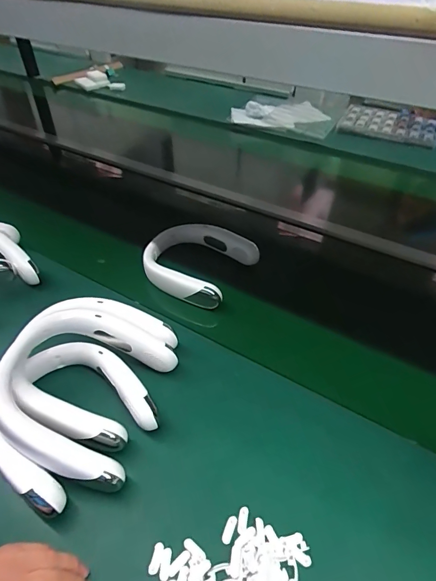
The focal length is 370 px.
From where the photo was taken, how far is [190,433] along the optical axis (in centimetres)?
49.8

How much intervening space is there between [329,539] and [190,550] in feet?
0.509

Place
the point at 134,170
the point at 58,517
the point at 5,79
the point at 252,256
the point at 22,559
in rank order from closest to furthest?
the point at 22,559 → the point at 58,517 → the point at 252,256 → the point at 134,170 → the point at 5,79

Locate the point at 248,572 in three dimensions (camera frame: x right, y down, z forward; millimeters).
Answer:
(32, 294, 382)

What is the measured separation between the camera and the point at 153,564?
1.276 feet

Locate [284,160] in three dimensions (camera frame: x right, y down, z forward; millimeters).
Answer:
(255, -498, 1401)

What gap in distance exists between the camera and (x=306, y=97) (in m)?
1.524

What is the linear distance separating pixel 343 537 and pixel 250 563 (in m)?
0.112

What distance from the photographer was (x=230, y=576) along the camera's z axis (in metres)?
0.382

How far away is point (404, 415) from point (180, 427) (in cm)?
35.0

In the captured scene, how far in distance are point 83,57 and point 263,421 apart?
1.900m

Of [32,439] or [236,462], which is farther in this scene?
[236,462]

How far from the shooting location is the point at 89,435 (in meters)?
0.444

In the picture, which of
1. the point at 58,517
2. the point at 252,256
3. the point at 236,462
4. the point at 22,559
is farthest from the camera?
the point at 252,256

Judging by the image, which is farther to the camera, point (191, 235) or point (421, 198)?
point (421, 198)

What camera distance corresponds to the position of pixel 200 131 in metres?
1.440

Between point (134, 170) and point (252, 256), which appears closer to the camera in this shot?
point (252, 256)

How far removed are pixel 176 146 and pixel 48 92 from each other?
23.57 inches

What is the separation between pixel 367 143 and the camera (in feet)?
4.042

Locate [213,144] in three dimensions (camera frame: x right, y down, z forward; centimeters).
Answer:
(-2.0, -59.5, 149.5)

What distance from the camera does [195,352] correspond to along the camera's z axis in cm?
60.2

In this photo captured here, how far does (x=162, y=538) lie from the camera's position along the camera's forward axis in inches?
16.09

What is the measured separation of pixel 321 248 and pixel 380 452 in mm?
1077
